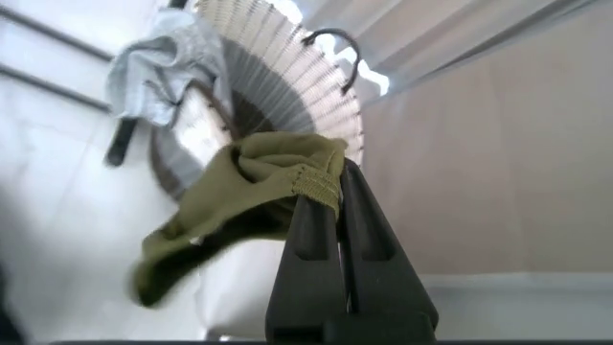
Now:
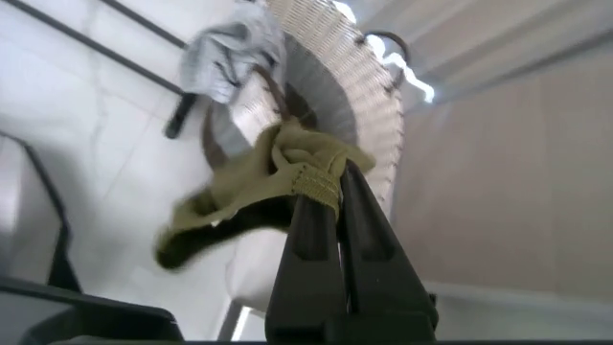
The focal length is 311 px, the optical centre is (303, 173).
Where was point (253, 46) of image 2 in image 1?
[186, 60]
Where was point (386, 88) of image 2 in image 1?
[341, 86]
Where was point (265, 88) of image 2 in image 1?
[208, 105]
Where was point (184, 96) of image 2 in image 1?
[122, 121]
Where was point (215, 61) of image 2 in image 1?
[146, 80]
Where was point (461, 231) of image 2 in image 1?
[432, 220]
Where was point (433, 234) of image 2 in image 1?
[406, 226]
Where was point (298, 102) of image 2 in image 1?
[249, 111]
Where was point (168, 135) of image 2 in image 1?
[111, 163]
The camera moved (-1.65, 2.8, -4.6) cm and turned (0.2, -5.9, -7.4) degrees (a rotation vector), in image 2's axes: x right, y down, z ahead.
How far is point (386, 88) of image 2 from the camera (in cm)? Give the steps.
Same point in image 1: (341, 86)
Lens distortion: small
With the camera's turn undone = (341, 86) rotated by (-0.2, 5.9, 7.4) degrees = (385, 93)
Disparity in y = 93 - 88 = 5 px, too small to triangulate
Depth by eye ≈ 73.2 cm
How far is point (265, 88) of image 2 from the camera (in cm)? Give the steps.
Same point in image 1: (208, 105)
Lens distortion: small
With the camera's turn undone = (208, 105) rotated by (-0.2, 5.9, 7.4) degrees = (251, 98)
Disparity in x = 251 - 265 = -14 px
Pixels from centre = 251 - 303 = -52 px
Depth = (focal length · move right - pixels from centre · move ahead) / disparity = (311 · (-1.65) - (-52) · (-4.6)) / (-14) = (-513.15 - 239.2) / (-14) = -752.35 / (-14) = 53.7 cm
